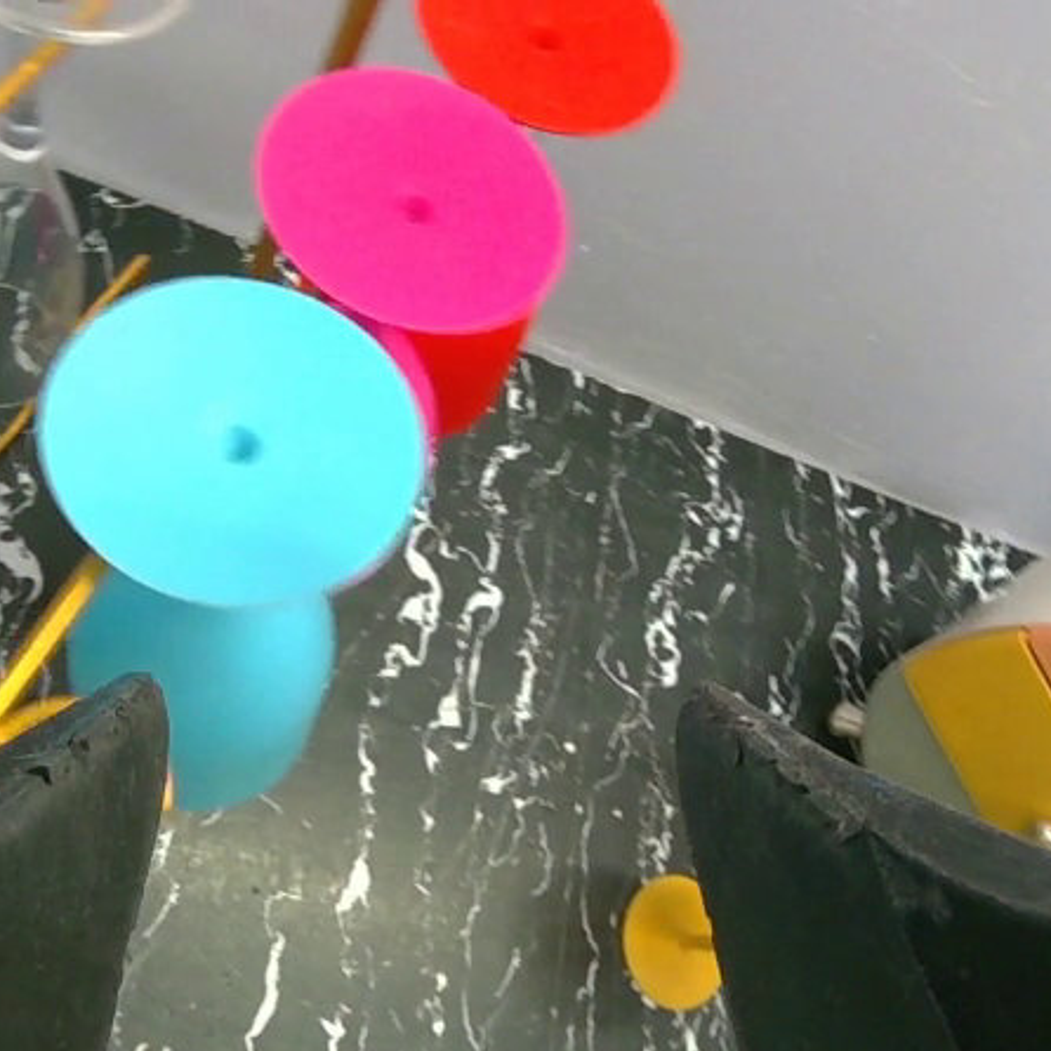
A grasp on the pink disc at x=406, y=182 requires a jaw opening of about 7.5 cm.
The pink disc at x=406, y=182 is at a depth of 23.9 cm.
